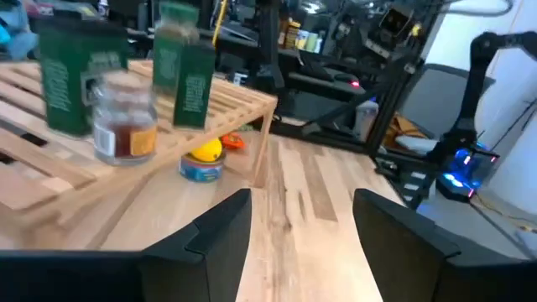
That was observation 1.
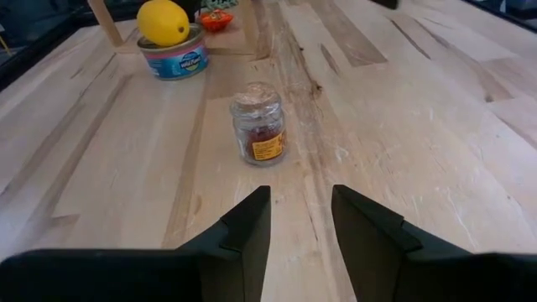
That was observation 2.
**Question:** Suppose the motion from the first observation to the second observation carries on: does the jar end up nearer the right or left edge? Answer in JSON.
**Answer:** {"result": "right"}

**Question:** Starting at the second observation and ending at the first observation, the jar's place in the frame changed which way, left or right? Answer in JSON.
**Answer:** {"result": "left"}

